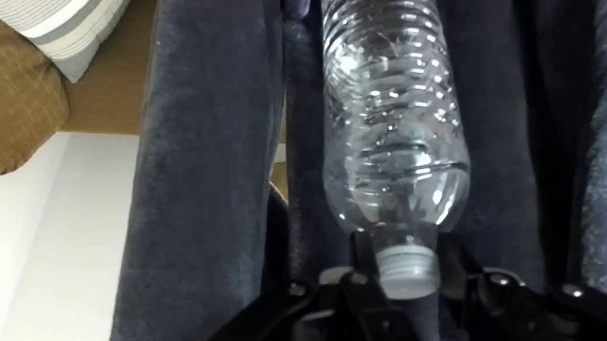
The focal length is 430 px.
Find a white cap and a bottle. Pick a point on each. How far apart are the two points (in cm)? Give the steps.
White cap: at (408, 262), depth: about 15.4 cm
Bottle: at (395, 147), depth: about 16.7 cm
Difference across the image: about 4.4 cm
Depth difference = 16.7 - 15.4 = 1.3 cm
Distance = sqrt(difference across the image^2 + depth difference^2) = sqrt(4.4^2 + 1.3^2) = 4.6 cm
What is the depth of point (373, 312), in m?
0.102
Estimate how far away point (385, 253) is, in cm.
15.7
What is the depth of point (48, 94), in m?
0.987
